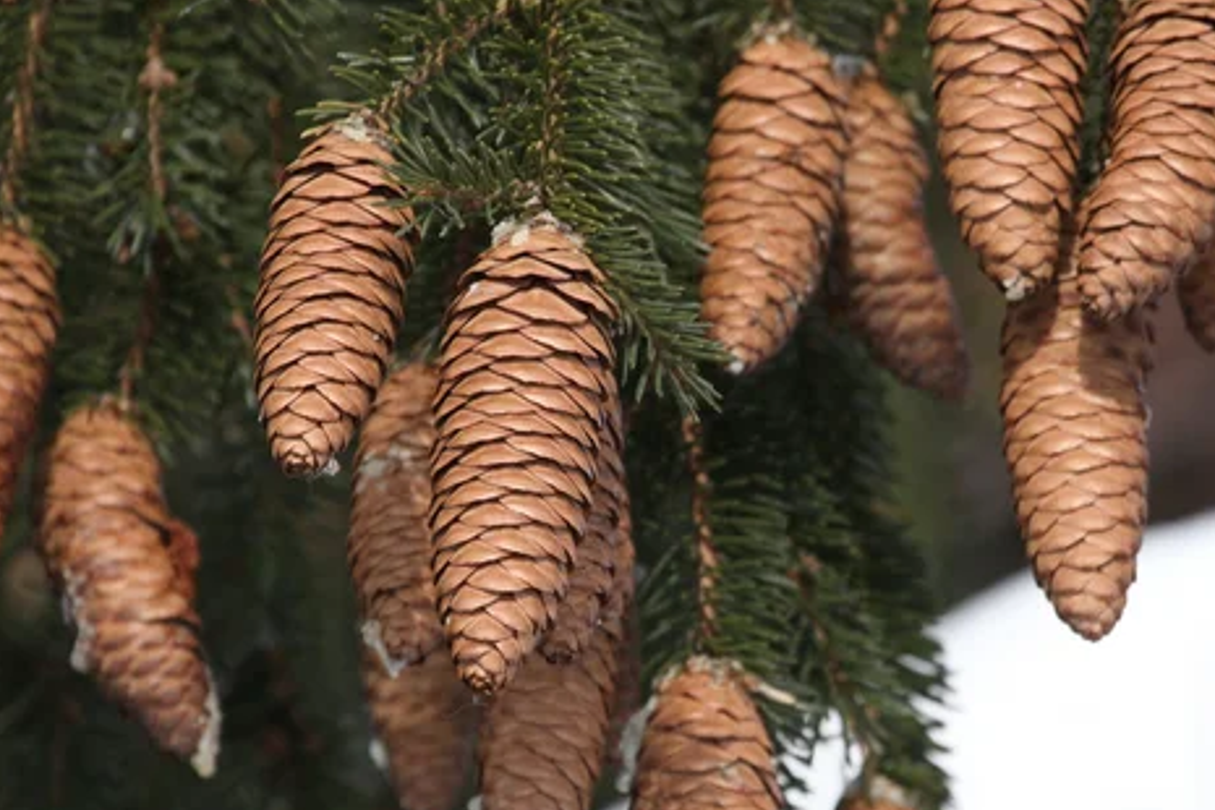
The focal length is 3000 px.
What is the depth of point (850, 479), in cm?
96.6
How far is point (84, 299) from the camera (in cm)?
93.3
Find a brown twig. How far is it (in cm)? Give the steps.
Location: (701, 534)
Opposite edges: (693, 416), (709, 651)
Apparent size = sqrt((709 - 693)**2 + (651 - 416)**2) = 236 px
True size ~ 6.9 cm
Depth = focal length * true size / apparent size = 3000 * 6.9 / 236 = 87.7 cm
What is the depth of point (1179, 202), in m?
0.755
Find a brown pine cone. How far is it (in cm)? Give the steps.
Location: (516, 445)
Opposite edges: (484, 696), (547, 215)
Apparent size = sqrt((547 - 484)**2 + (696 - 215)**2) = 485 px
True size ~ 11.7 cm
Depth = focal length * true size / apparent size = 3000 * 11.7 / 485 = 72.4 cm
